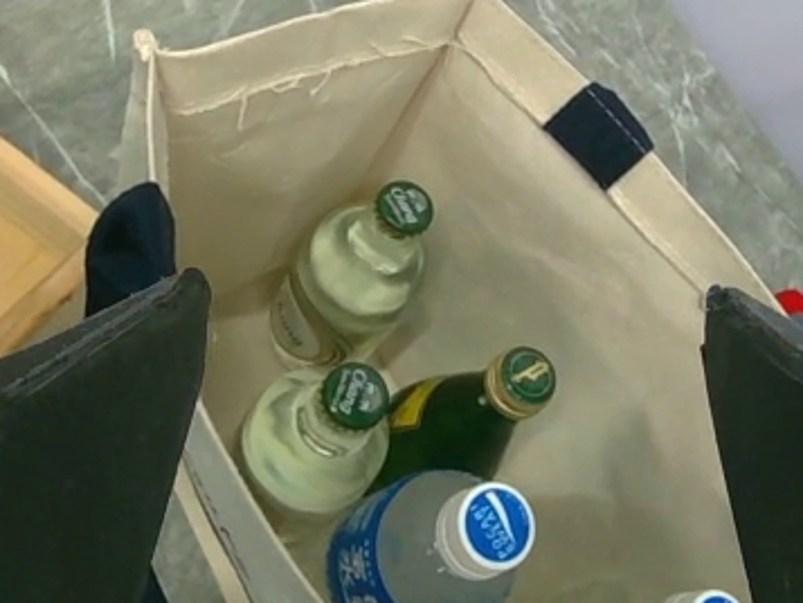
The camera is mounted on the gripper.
**Will the fingertips stop short of the green bottle located at <453, 421> if the gripper is pushed forward 15 cm? Write 1 for yes and 0 for no.**
0

**In the frame, which way do you look from the Pocari Sweat bottle located at <423, 561> to find the green bottle located at <453, 421>: down or up?**
up

**Looking at the picture, would you say the canvas bag located at <262, 129> is left or right of the green bottle located at <453, 421>?**
left

